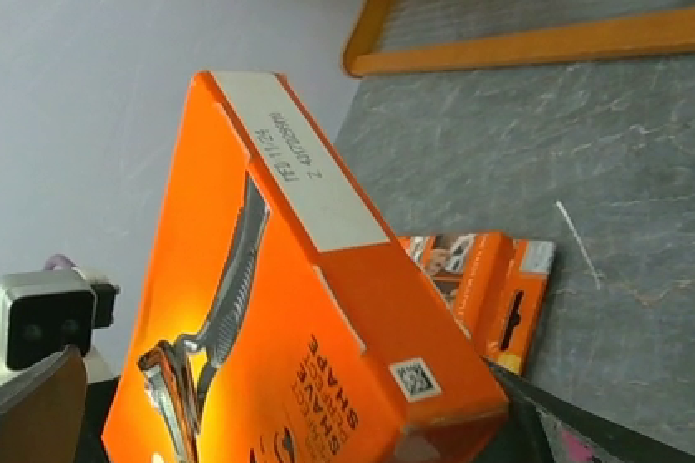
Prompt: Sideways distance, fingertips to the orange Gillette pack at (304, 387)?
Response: 8 millimeters right

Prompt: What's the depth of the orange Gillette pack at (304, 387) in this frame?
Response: 131 millimeters

